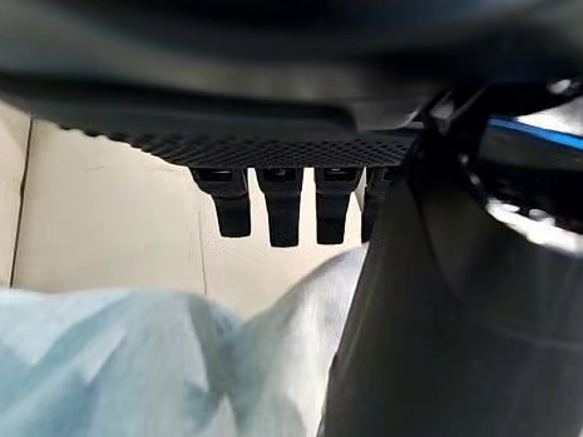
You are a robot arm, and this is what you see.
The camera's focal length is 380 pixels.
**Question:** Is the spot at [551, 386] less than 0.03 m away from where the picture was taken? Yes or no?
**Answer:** no

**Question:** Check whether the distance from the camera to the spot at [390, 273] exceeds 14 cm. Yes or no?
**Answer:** no

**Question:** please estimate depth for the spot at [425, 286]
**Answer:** 6.2 cm or so.

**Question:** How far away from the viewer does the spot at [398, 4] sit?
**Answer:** About 4.4 cm.

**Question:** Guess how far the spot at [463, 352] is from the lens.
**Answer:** Roughly 6.0 cm.

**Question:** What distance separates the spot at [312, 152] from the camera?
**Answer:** 7.7 cm or so.

